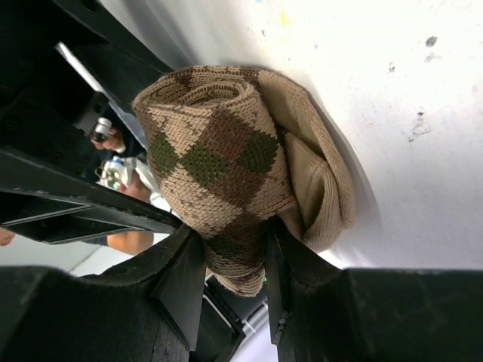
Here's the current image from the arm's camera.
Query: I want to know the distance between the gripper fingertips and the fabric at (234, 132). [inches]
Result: 2.7
